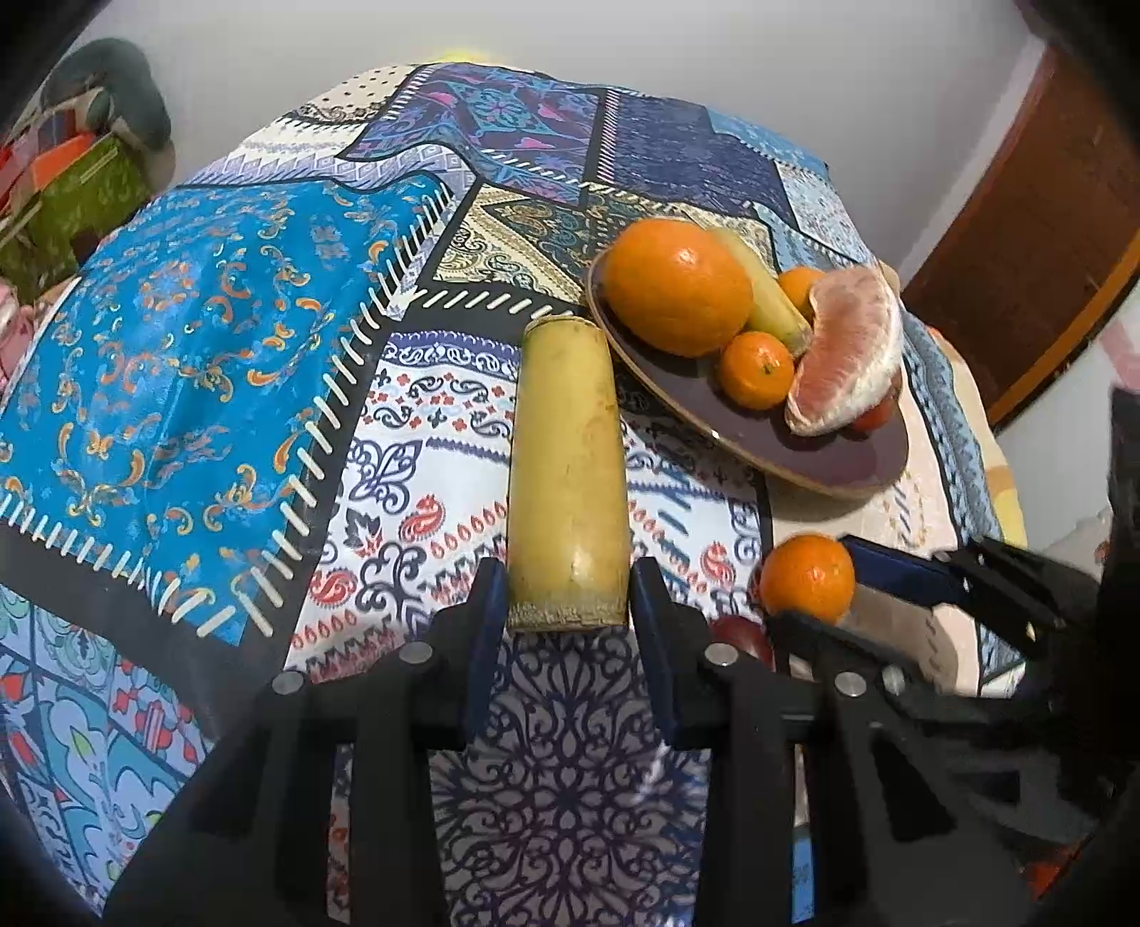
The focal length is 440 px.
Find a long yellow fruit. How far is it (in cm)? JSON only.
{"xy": [568, 513], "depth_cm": 11.5}
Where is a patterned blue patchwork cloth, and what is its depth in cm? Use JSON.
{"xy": [258, 426], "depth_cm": 13.3}
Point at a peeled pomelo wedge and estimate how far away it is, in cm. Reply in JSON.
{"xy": [853, 359], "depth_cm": 15.2}
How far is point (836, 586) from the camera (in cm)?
12.7
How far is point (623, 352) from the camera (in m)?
0.160
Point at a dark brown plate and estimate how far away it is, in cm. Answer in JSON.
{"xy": [845, 465], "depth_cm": 17.7}
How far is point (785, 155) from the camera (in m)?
0.400
